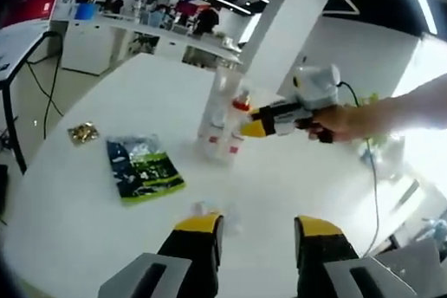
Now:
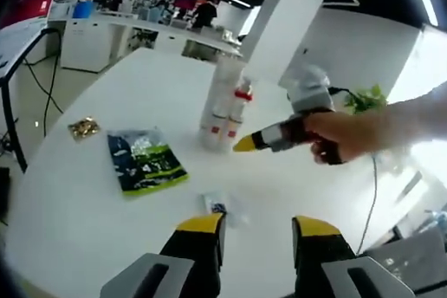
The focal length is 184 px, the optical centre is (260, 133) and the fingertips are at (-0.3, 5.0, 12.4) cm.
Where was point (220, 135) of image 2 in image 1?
[218, 145]
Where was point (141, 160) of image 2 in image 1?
[139, 167]
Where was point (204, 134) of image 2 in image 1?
[201, 143]
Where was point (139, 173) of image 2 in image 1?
[137, 180]
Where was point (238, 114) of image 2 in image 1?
[236, 125]
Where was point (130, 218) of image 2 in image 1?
[127, 225]
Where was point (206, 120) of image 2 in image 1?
[204, 129]
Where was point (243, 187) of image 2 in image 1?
[241, 196]
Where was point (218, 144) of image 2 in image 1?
[216, 153]
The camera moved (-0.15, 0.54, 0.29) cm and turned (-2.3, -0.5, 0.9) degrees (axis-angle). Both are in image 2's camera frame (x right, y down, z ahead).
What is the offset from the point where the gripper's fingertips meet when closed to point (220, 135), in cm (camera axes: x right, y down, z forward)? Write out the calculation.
Same point in image 1: (218, 145)
Lens distortion: small
Corrected for the turn = (218, 145) rotated by (2.3, 0.5, -0.9) degrees = (220, 138)
Parallax in y = 138 - 135 = 3 px, too small to triangulate
Depth by eye ≈ 36.3 cm
Right of the camera ≈ -8.1 cm
Down from the camera ≈ 0.3 cm
Offset = (right, down, depth) - fingertips = (-8.1, 0.3, 36.3) - (-0.3, 5.0, 12.4) = (-7.8, -4.7, 23.9) cm
If I closed now, would that point be between the fingertips? no
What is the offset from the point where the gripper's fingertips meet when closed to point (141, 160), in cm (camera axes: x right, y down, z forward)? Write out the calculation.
Same point in image 1: (139, 167)
Lens distortion: too large to triangulate
Depth by eye ≈ 25.9 cm
Right of the camera ≈ -20.0 cm
Down from the camera ≈ 4.5 cm
Offset = (right, down, depth) - fingertips = (-20.0, 4.5, 25.9) - (-0.3, 5.0, 12.4) = (-19.7, -0.5, 13.5) cm
If I closed now, would that point be between the fingertips? no
